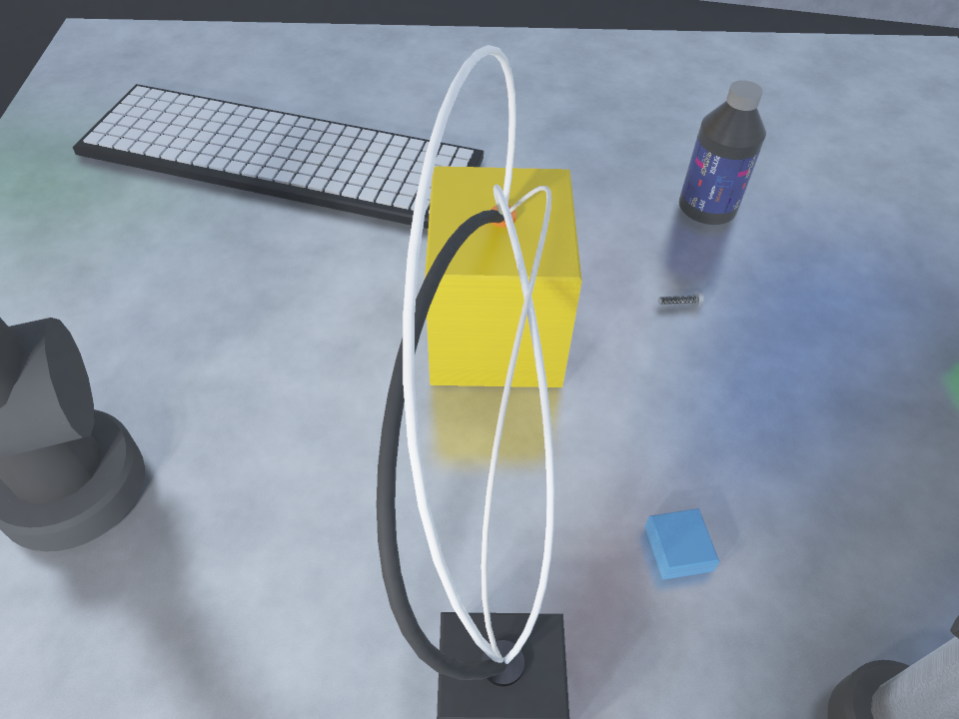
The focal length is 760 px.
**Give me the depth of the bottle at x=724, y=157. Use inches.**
29.0 inches

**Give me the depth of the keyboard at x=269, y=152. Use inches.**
32.8 inches

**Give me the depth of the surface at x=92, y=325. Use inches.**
27.4 inches

